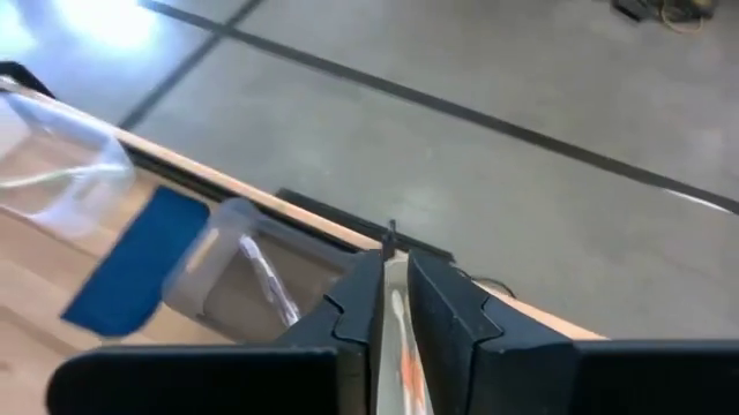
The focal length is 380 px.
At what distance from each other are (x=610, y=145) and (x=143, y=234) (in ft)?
6.052

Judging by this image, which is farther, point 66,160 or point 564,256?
point 564,256

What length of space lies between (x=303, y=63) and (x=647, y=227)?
65.97 inches

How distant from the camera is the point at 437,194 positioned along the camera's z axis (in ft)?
4.999

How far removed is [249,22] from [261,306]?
6.468 ft

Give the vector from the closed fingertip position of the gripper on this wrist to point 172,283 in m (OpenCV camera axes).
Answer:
(-0.214, 0.064, 0.281)

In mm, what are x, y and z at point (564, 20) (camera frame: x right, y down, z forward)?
(1109, -1036, 2096)

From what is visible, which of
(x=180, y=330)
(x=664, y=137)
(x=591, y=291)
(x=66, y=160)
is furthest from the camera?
(x=664, y=137)

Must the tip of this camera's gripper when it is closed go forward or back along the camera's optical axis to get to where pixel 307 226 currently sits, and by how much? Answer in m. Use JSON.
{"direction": "forward", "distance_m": 0.381}

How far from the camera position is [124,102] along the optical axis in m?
1.722

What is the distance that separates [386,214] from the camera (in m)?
1.468

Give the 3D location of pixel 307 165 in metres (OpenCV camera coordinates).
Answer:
(-0.248, -0.160, 1.568)

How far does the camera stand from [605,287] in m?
1.351

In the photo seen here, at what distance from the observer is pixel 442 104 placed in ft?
5.780

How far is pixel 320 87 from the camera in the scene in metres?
1.788

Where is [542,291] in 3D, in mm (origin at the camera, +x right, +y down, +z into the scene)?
(627, 314, 1341)

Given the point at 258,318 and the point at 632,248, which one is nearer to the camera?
the point at 258,318

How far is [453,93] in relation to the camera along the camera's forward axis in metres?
1.799

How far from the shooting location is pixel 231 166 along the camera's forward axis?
5.098 ft

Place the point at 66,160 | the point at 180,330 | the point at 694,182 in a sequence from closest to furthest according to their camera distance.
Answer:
the point at 180,330
the point at 66,160
the point at 694,182

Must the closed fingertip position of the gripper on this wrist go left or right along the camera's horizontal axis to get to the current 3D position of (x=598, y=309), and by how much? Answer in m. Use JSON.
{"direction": "right", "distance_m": 0.804}

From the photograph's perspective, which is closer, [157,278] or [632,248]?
[157,278]

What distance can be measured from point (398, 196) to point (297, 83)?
30.32 inches

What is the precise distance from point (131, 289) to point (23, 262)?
15.3 cm

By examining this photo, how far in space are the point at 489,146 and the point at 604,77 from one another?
2.655 ft

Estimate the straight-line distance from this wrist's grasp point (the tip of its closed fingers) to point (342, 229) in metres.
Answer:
0.386

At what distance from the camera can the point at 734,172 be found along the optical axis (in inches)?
63.68
